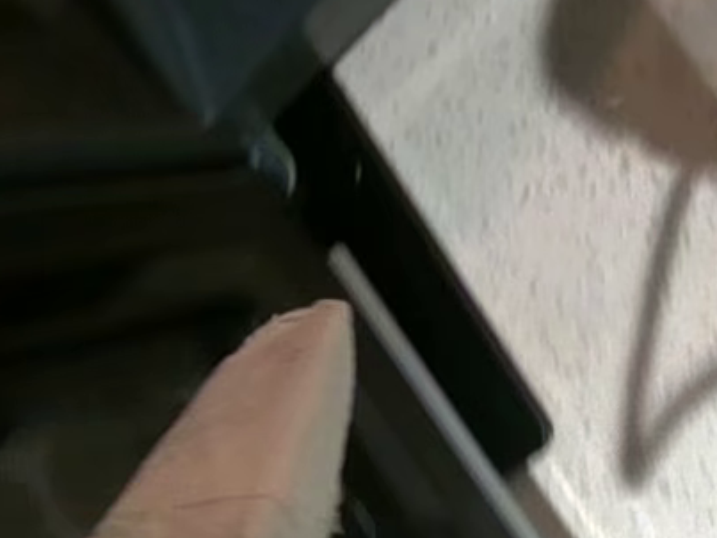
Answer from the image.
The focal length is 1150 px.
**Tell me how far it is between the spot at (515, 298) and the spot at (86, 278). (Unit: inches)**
The direct distance between the spot at (515, 298) and the spot at (86, 278) works out to 5.0 inches.

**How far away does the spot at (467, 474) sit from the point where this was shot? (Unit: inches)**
The spot at (467, 474) is at a depth of 14.5 inches.

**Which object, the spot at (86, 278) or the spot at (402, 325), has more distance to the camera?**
Between the spot at (86, 278) and the spot at (402, 325), the one lying at greater depth is the spot at (402, 325).

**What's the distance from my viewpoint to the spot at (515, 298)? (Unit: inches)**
In camera coordinates, the spot at (515, 298) has a depth of 14.2 inches.

